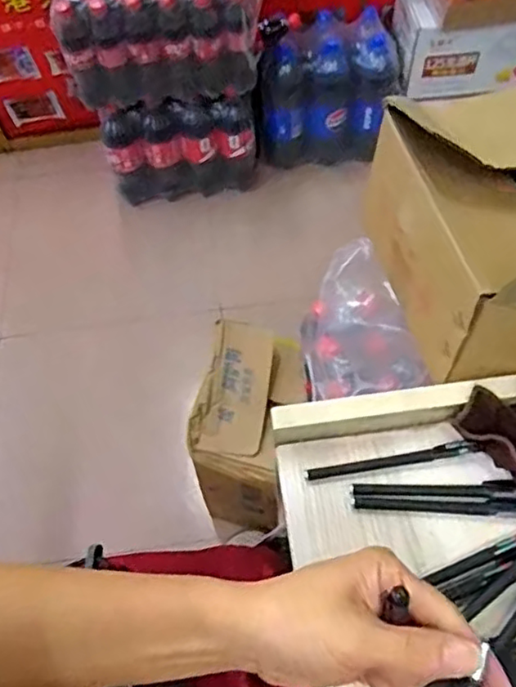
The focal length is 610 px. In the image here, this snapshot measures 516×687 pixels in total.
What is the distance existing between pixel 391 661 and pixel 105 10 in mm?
1109

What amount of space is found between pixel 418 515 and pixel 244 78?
1.010 metres

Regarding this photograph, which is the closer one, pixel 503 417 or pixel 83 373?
pixel 503 417

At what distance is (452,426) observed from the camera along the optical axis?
0.476m

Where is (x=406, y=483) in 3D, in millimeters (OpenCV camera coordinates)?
(112, 105, 466)

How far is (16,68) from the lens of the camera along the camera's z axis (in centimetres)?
133.1

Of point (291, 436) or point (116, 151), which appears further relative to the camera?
point (116, 151)

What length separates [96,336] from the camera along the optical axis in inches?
53.50

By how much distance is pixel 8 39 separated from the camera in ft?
4.266

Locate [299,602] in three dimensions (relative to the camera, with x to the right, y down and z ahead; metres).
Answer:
(0.021, 0.128, 0.309)

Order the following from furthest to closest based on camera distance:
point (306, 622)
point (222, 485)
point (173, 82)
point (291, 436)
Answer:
point (173, 82) → point (222, 485) → point (291, 436) → point (306, 622)

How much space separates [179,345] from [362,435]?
36.78 inches

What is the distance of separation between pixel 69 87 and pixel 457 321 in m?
1.251

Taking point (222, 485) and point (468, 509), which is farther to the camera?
point (222, 485)

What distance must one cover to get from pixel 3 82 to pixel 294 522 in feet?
4.316

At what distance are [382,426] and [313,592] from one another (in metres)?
0.199

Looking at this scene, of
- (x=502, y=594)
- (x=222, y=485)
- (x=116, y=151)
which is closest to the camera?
(x=502, y=594)

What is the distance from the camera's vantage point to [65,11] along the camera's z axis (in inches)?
40.84

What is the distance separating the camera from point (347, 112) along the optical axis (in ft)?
4.503

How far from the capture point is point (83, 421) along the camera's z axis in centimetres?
138.5

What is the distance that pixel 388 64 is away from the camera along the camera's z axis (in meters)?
1.312

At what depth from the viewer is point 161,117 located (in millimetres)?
1271

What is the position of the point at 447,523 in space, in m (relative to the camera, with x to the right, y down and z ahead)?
(0.139, 0.131, 0.452)
